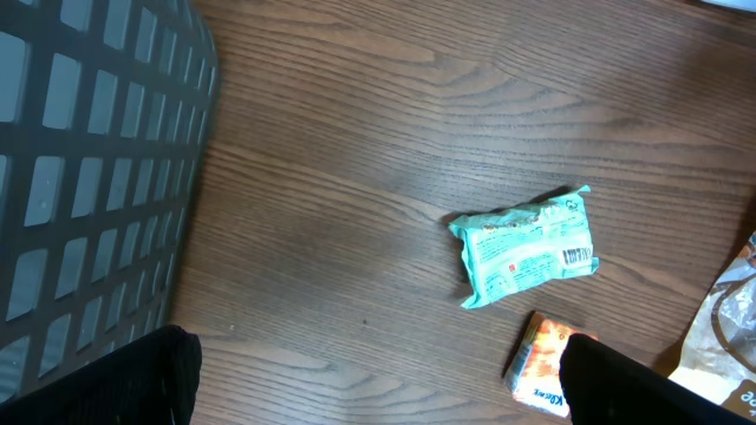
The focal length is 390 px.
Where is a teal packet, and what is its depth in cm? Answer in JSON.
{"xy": [528, 243], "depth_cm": 31.1}
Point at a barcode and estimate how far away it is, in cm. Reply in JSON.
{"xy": [575, 255], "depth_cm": 31.8}
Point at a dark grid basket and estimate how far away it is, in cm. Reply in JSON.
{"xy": [109, 63], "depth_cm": 15.7}
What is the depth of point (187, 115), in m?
0.248
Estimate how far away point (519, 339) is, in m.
0.347
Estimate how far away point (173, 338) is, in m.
0.087
